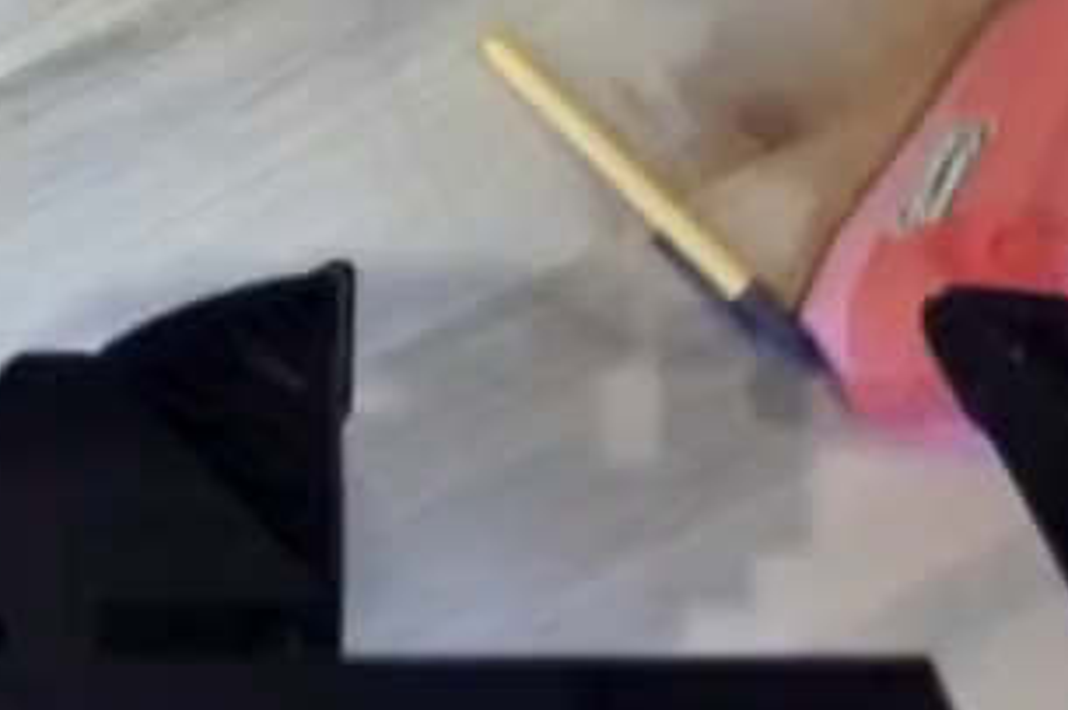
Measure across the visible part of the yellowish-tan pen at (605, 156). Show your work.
Physical span: about 14.6 cm
Endpoints: (486, 38), (813, 364)
Span in the image = sqrt((813 - 486)^2 + (364 - 38)^2) = 462 px
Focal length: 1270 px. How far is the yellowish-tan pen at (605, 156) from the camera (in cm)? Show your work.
Distance = focal length * physical span / span in the image = 1270 * 14.6 / 462 = 40.1 cm
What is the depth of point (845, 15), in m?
0.412
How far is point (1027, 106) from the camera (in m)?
0.332
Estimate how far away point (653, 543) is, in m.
0.393
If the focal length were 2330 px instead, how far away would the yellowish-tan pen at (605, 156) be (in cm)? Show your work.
Distance = focal length * physical span / span in the image = 2330 * 14.6 / 462 = 73.6 cm
